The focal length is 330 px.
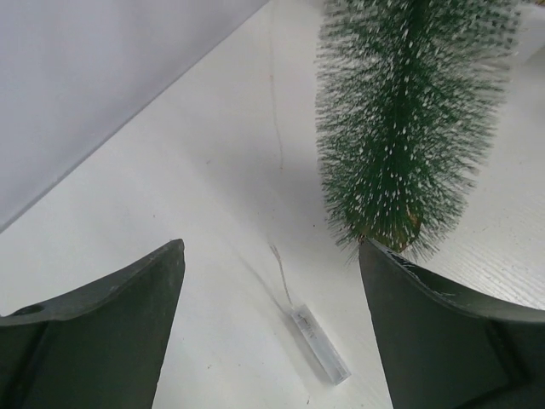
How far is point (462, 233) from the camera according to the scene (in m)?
0.350

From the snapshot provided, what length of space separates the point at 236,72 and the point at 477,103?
15.73 inches

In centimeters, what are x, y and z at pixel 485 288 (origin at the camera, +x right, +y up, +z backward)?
(20.7, -8.0, -32.5)

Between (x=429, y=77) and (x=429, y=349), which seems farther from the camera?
(x=429, y=77)

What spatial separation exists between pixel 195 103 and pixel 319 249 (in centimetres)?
31.1

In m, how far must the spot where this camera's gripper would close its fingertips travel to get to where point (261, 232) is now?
0.257

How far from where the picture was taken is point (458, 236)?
0.350 metres

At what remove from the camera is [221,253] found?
16.01 inches

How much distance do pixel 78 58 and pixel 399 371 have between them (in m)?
0.544

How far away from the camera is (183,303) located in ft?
1.286

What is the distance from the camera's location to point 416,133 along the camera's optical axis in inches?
8.61

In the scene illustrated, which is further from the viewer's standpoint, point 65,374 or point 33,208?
point 33,208

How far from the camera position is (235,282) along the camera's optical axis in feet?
1.273

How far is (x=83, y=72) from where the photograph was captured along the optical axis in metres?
0.477

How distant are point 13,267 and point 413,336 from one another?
57.1 centimetres

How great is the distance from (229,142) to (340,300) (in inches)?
10.34

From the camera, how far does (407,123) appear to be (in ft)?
0.703

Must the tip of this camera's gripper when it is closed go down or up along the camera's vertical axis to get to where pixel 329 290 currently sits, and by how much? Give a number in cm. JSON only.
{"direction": "down", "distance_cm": 7.3}

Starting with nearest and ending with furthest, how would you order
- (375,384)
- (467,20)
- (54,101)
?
(467,20), (375,384), (54,101)

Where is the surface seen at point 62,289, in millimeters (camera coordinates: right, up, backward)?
(-285, -110, -441)

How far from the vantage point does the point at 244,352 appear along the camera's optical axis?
1.161ft

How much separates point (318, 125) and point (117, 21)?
1.053 feet

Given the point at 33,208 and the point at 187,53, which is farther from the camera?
the point at 187,53

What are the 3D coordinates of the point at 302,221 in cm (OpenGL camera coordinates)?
(3.3, -1.7, -39.9)

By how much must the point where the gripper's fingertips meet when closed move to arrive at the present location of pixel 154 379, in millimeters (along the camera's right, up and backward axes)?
(-40, -41, 36)

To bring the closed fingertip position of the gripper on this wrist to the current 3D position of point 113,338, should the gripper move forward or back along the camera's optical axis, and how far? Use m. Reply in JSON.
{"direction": "back", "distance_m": 0.065}

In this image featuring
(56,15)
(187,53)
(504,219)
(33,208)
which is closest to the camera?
(504,219)
